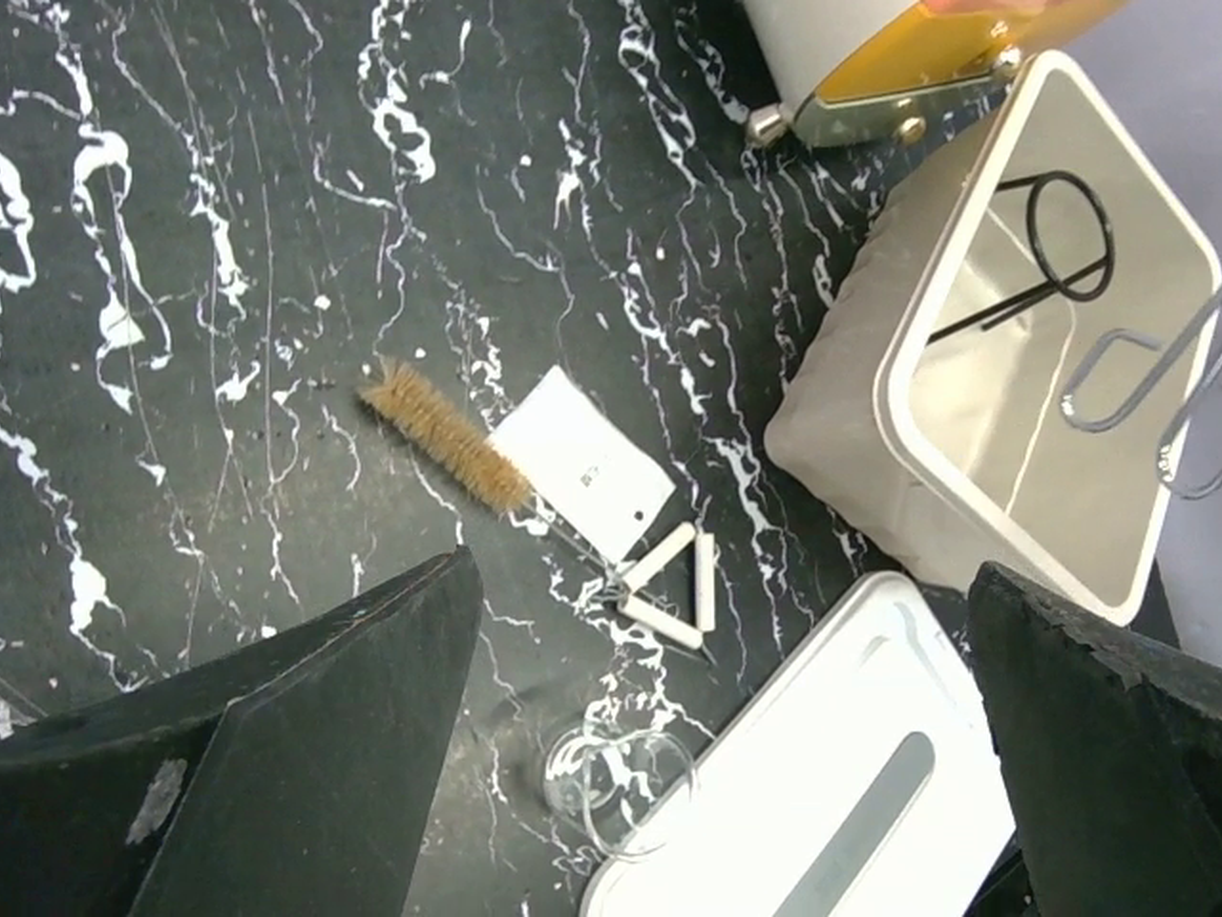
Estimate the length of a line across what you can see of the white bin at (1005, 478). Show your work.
Actual span ~ 30.0 cm
Edge pixels: (921, 577), (1143, 157)
Apparent span = sqrt((1143 - 921)**2 + (577 - 157)**2) = 475 px
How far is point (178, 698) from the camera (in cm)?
8.1
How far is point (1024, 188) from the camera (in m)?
0.569
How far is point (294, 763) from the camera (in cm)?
8.6
